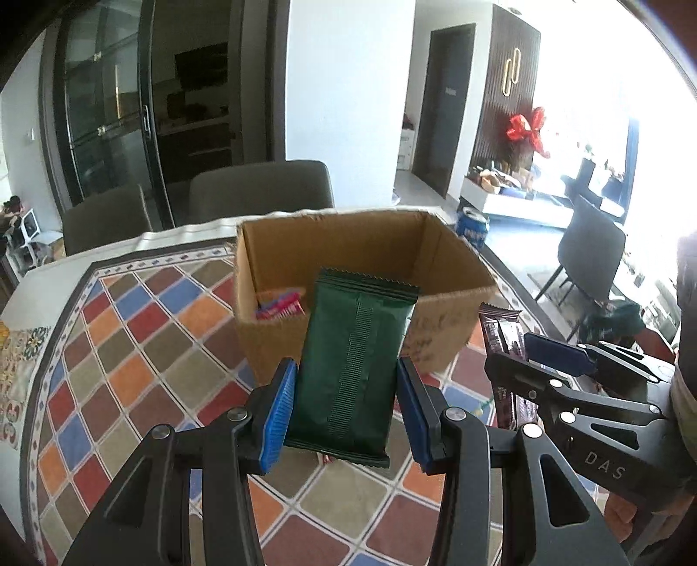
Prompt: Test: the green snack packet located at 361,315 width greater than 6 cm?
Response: no

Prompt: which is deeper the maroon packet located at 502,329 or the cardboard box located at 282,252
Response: the cardboard box

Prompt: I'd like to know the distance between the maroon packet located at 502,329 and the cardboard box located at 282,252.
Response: about 24.2 cm

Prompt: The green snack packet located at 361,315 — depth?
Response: about 12.6 cm

